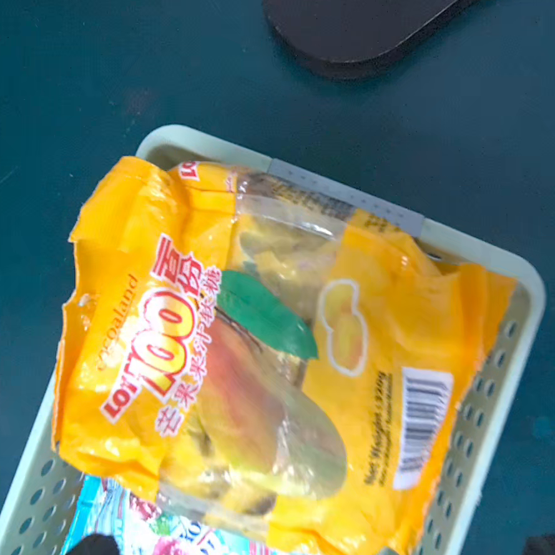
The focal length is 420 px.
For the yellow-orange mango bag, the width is 172 millimeters.
